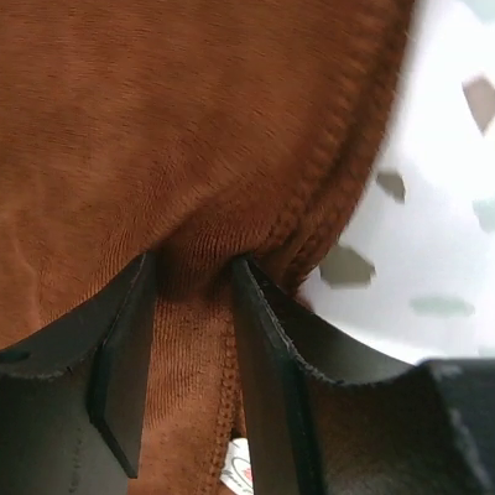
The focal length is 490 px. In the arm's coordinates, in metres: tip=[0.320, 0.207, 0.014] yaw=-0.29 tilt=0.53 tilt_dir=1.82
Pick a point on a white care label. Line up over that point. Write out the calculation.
White care label: pixel (238, 473)
Spot straight below the gripper: (192, 266)
Offset right in the image ≈ 0.017 m
Offset up in the image ≈ -0.095 m
Image right, in the arm's axes = (cos(yaw), sin(yaw)) = (cos(-0.29), sin(-0.29)) = (0.958, -0.286)
Image up, in the arm's axes = (-sin(yaw), cos(yaw)) = (0.286, 0.958)
Move = offset right · image right + offset up · image up = 0.017 · (0.958, -0.286) + (-0.095) · (0.286, 0.958) = (-0.011, -0.096) m
Goal = tip + move = (0.320, 0.207) + (-0.011, -0.096) = (0.309, 0.111) m
Distance to move = √((-0.011)² + (-0.096)²) = 0.097 m
Lined up to begin with (within 0.02 m)? 0.097 ≥ 0.02, so no
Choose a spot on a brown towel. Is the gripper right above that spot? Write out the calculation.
Brown towel: pixel (42, 94)
Spot straight below the gripper: (192, 266)
Offset right in the image ≈ -0.045 m
Offset up in the image ≈ 0.050 m
Image right, in the arm's axes = (cos(yaw), sin(yaw)) = (cos(-0.29), sin(-0.29)) = (0.958, -0.286)
Image up, in the arm's axes = (-sin(yaw), cos(yaw)) = (0.286, 0.958)
Move = offset right · image right + offset up · image up = -0.045 · (0.958, -0.286) + 0.050 · (0.286, 0.958) = (-0.029, 0.061) m
Goal = tip + move = (0.320, 0.207) + (-0.029, 0.061) = (0.291, 0.268) m
Distance to move = √((-0.029)² + 0.061²) = 0.068 m
Lined up (within 0.02 m)? 0.068 ≥ 0.02, so no
